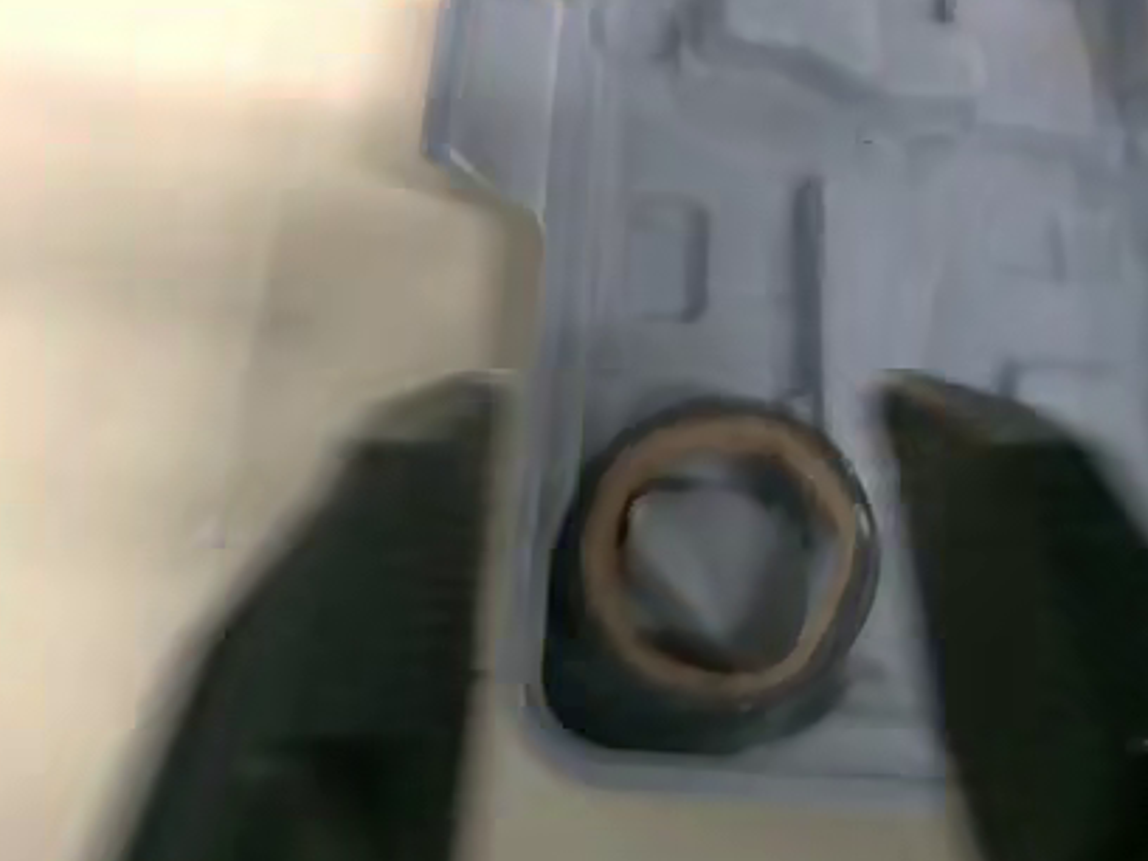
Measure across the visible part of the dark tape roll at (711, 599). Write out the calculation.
True size ≈ 5.0 cm
Edges: (698, 751), (730, 401)
Apparent size = √((730 - 698)² + (751 - 401)²) = 351 px
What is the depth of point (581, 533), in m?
0.154
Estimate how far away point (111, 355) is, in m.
0.165
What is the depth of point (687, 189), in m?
0.180
